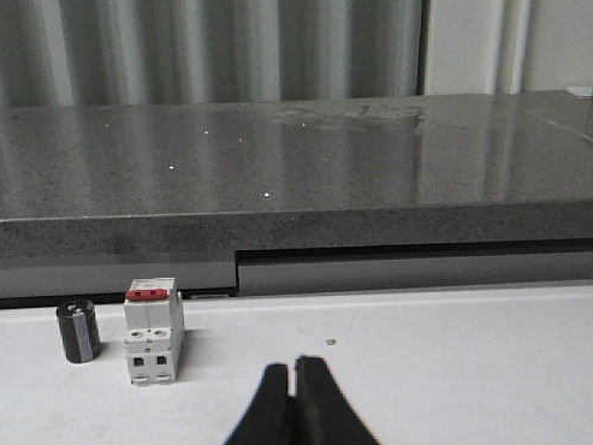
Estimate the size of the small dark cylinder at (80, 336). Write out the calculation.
Physical span ≈ 5.2 cm
Edge pixels: (73, 301), (86, 361)
Span in pixels = √((86 - 73)² + (361 - 301)²) = 61 px
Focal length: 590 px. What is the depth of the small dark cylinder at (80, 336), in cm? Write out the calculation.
Depth = focal length · physical span / span in pixels = 590 · 5.2 / 61 = 50.3 cm
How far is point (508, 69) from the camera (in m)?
1.145
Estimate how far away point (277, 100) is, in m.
1.129
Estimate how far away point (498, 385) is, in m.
0.464
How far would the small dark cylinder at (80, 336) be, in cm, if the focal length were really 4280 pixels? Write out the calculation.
Depth = focal length · physical span / span in pixels = 4280 · 5.2 / 61 = 364.9 cm
